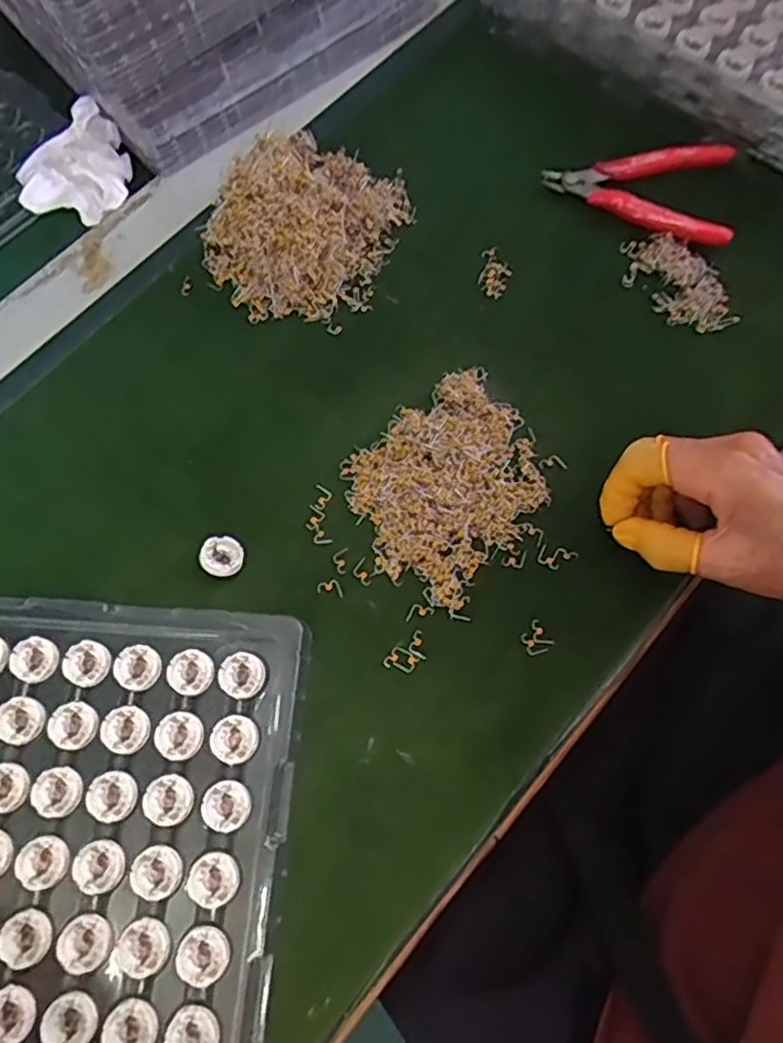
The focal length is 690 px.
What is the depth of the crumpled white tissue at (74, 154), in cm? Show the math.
Opposite edges: (113, 121), (34, 215)
Physical span across the line of sight: about 8.4 cm
Span in the image = sqrt((113 - 34)^2 + (215 - 121)^2) = 123 px
Distance from the camera = focal length * physical span / span in the image = 690 * 8.4 / 123 = 47.1 cm
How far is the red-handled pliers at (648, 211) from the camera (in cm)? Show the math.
Opposite edges: (541, 172), (733, 237)
Physical span across the line of sight: about 13.3 cm
Span in the image = sqrt((733 - 541)^2 + (237 - 172)^2) = 203 px
Distance from the camera = focal length * physical span / span in the image = 690 * 13.3 / 203 = 45.2 cm
